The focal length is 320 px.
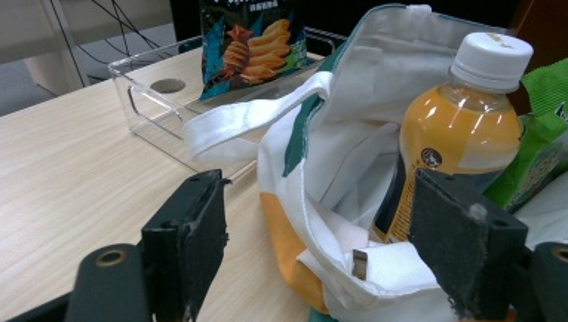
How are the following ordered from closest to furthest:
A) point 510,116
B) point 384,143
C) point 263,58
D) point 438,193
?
point 438,193
point 510,116
point 384,143
point 263,58

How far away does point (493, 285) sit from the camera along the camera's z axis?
0.07m

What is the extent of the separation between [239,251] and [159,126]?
20.2 centimetres

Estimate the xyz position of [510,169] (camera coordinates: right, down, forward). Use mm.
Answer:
(130, 5, 179)

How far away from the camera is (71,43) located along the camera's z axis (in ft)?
4.64

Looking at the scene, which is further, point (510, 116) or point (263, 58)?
point (263, 58)

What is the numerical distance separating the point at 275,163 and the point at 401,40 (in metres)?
0.18

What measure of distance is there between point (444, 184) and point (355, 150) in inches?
9.86

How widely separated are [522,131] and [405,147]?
2.38 inches

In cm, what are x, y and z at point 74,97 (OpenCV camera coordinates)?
(-27.7, -8.5, 43.5)

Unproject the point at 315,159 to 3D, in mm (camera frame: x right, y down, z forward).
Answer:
(31, -1, 323)

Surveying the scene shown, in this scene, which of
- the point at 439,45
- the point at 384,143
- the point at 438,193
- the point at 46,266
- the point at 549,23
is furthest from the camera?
the point at 384,143

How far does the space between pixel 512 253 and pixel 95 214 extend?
0.975 ft

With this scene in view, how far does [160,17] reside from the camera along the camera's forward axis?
5.498ft

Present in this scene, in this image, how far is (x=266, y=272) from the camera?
24.0cm

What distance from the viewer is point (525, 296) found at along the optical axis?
62mm

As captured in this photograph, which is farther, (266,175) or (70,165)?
(70,165)

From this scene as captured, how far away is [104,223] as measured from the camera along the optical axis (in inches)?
10.59

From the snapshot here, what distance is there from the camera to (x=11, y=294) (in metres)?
0.22

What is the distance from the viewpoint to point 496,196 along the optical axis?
18.8cm

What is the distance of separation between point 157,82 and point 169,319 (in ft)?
1.54

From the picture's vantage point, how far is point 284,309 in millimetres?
218
